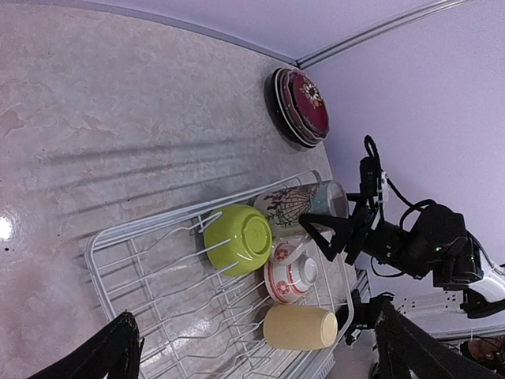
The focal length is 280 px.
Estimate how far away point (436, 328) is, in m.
0.730
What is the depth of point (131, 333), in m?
0.089
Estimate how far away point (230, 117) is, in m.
0.519
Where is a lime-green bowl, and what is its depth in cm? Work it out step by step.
Position in the image: (241, 224)
Edge pixels: (229, 205), (247, 273)
Size in the image = sqrt((247 - 229)^2 + (273 - 205)^2) = 70 px
True size ≈ 9.9 cm
Distance from the camera = focal length * true size / size in the image = 280 * 9.9 / 70 = 39.6 cm
